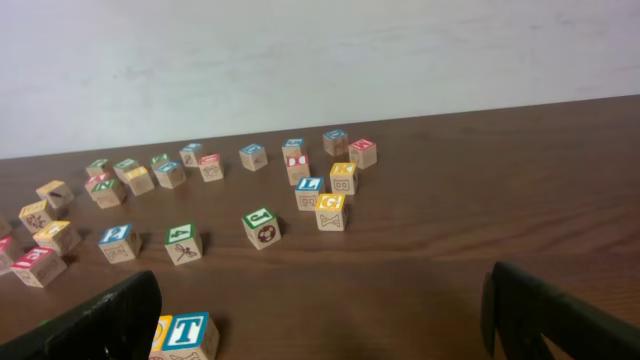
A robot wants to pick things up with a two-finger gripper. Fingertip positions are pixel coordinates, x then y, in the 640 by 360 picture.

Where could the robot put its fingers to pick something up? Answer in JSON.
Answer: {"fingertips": [[241, 244], [284, 224]]}

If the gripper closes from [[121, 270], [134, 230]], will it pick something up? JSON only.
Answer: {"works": true}

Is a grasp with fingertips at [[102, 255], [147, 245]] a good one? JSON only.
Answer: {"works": true}

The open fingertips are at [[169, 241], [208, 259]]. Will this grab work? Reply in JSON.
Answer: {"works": true}

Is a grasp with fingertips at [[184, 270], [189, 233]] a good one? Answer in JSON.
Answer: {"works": true}

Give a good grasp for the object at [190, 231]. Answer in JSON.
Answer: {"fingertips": [[163, 256], [211, 244]]}

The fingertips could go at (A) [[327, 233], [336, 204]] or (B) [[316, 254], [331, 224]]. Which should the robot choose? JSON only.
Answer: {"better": "A", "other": "finger_hits_object"}

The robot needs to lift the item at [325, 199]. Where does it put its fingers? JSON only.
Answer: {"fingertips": [[303, 221], [356, 207]]}

